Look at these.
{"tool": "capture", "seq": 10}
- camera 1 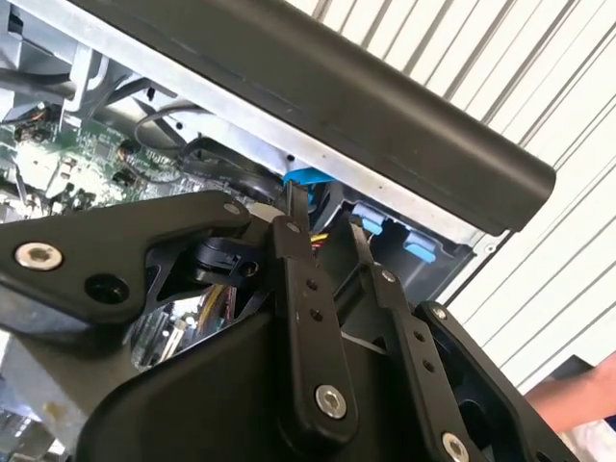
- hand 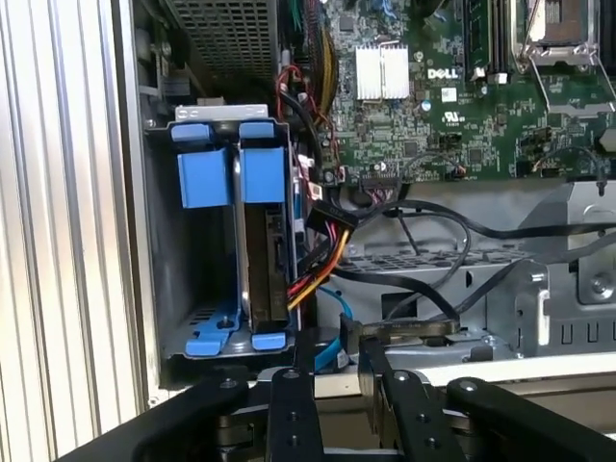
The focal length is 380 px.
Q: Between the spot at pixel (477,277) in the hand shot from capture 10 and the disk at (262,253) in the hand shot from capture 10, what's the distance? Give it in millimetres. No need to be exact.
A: 152
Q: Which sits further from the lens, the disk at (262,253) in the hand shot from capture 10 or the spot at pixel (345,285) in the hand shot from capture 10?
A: spot at pixel (345,285) in the hand shot from capture 10
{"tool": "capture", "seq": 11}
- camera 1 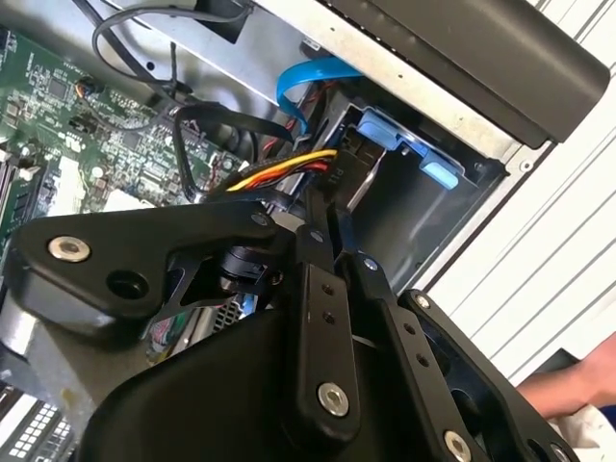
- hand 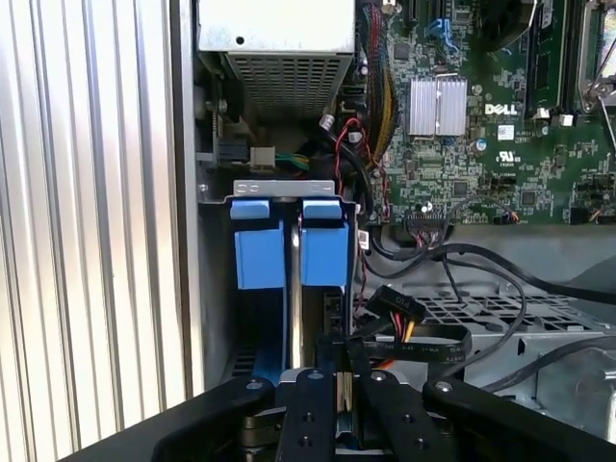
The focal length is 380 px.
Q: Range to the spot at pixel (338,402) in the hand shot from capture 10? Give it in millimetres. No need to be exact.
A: 181
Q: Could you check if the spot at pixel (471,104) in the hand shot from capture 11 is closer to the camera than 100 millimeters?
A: no
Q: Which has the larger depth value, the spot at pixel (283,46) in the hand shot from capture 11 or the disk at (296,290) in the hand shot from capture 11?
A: disk at (296,290) in the hand shot from capture 11
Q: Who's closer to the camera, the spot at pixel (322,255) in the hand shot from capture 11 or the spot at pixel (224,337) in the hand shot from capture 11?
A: spot at pixel (322,255) in the hand shot from capture 11
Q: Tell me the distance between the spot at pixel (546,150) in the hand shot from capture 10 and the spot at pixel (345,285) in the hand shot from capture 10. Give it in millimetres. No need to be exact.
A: 227
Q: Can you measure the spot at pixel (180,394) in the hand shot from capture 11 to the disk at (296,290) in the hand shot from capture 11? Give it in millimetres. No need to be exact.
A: 218
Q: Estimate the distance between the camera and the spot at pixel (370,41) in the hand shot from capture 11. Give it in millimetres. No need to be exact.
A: 224
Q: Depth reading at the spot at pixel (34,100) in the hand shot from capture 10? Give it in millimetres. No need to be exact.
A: 319
